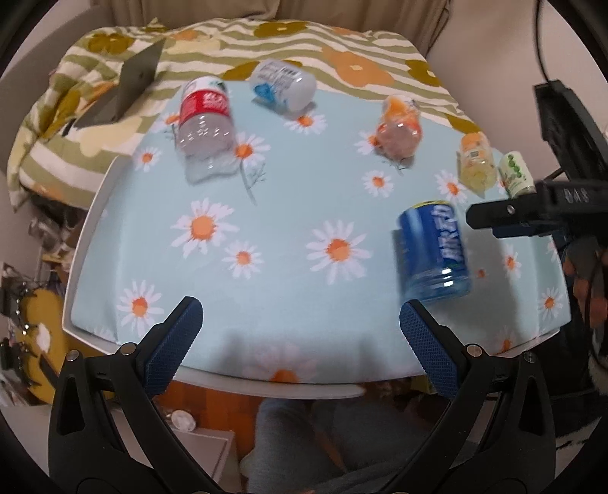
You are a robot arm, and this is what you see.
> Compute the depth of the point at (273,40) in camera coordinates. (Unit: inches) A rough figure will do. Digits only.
30
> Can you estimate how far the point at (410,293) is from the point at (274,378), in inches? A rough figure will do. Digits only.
6
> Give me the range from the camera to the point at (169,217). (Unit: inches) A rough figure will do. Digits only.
8
